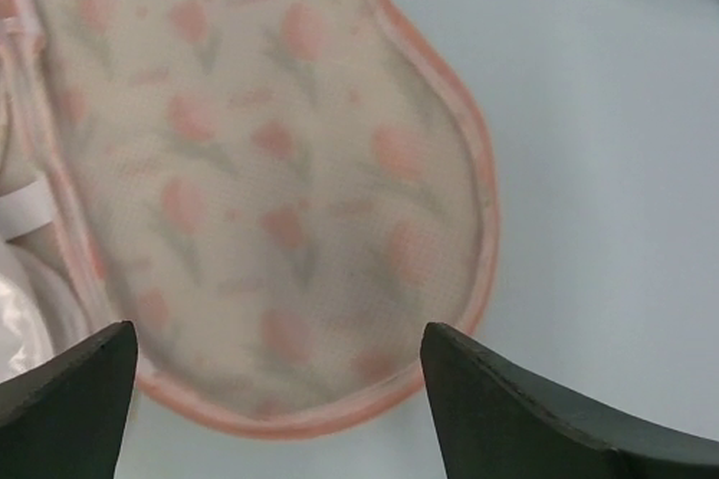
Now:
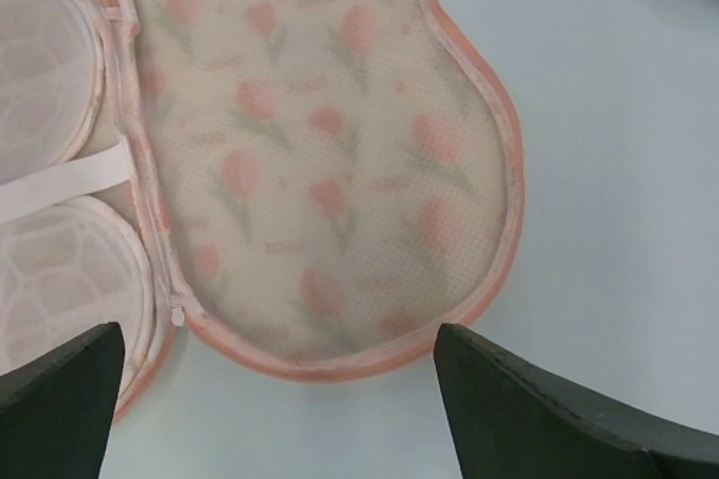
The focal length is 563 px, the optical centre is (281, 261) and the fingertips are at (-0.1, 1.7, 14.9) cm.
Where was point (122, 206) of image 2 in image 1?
[48, 254]
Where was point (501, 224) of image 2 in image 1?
[477, 248]
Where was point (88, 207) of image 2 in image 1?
[9, 257]
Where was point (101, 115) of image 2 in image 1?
[10, 149]
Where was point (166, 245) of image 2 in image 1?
[103, 295]
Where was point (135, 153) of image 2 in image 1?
[56, 189]
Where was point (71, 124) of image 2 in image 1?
out of view
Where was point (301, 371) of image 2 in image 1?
[270, 427]
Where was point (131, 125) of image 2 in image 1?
[48, 158]
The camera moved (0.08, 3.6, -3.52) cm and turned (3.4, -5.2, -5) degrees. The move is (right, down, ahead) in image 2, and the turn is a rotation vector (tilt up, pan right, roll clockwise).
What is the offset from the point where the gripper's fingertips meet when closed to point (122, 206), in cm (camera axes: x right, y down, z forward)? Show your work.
Same point in image 1: (48, 254)
Lens distortion: small
Corrected for the turn = (48, 254) rotated by (-3.4, 5.2, 5) degrees = (106, 270)
Disparity in y = 270 - 206 = 64 px
Pixels from centre = 270 - 261 = 9 px
Depth = (focal length * move down - pixels from centre * move ahead) / disparity = (563 * 3.6 - 9 * (-3.52)) / 64 = (2026.8 - (-31.68)) / 64 = 2058.48 / 64 = 32.2 cm
Right of the camera = (x - centre x) * depth / focal length = (122 - 281) * 32.2 / 563 = -9.1 cm
Down from the camera = (y - centre y) * depth / focal length = (206 - 261) * 32.2 / 563 = -3.1 cm
Offset = (right, down, depth) - fingertips = (-9.1, -3.1, 32.2) - (-0.1, 1.7, 14.9) = (-9.0, -4.8, 17.3) cm
Between the fingers? no
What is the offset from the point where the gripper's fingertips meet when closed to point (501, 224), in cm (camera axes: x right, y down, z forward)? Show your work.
Same point in image 1: (477, 248)
Lens distortion: small
Corrected for the turn = (477, 248) rotated by (-3.4, 5.2, 5) degrees = (536, 302)
Disparity in y = 302 - 224 = 78 px
Pixels from centre = 302 - 261 = 41 px
Depth = (focal length * move down - pixels from centre * move ahead) / disparity = (563 * 3.6 - 41 * (-3.52)) / 78 = (2026.8 - (-144.32)) / 78 = 2171.12 / 78 = 27.8 cm
Right of the camera: about 11.0 cm
Down from the camera: about -1.9 cm
Offset = (right, down, depth) - fingertips = (11.0, -1.9, 27.8) - (-0.1, 1.7, 14.9) = (11.1, -3.6, 12.9) cm
Between the fingers? no
